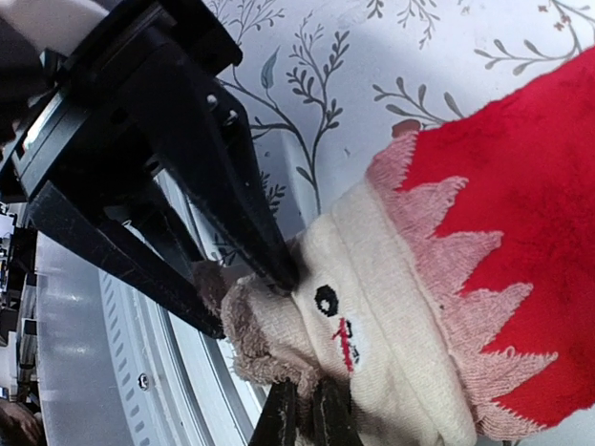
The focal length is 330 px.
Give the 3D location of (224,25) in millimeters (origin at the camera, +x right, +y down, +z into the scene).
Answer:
(-55, -150, 212)

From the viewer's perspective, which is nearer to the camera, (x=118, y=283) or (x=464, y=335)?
(x=464, y=335)

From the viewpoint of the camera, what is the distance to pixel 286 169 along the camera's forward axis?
13.2 centimetres

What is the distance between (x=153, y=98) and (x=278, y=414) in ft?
0.28

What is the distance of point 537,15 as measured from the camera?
76 millimetres

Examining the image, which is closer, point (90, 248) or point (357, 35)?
point (90, 248)

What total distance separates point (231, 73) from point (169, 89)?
123 millimetres

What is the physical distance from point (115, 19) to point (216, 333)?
0.11m

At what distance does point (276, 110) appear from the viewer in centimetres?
14.5

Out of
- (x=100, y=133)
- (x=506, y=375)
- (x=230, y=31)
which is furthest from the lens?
(x=230, y=31)

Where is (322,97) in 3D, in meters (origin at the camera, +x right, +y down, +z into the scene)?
(0.010, -0.052, 0.129)

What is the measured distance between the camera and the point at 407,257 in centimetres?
7.5

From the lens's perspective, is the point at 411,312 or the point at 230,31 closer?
the point at 411,312

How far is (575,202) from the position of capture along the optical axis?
0.06 m

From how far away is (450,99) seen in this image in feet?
0.31

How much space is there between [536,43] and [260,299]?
0.12 meters

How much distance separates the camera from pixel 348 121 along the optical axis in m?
0.12

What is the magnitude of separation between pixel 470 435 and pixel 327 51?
15.2 centimetres

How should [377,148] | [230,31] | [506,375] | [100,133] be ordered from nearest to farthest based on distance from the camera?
[506,375]
[100,133]
[377,148]
[230,31]

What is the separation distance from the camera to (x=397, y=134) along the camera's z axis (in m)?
0.10

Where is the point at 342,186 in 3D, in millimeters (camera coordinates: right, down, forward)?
(16, -13, 113)

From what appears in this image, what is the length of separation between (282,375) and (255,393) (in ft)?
0.12

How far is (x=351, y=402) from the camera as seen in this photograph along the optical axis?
3.07 inches
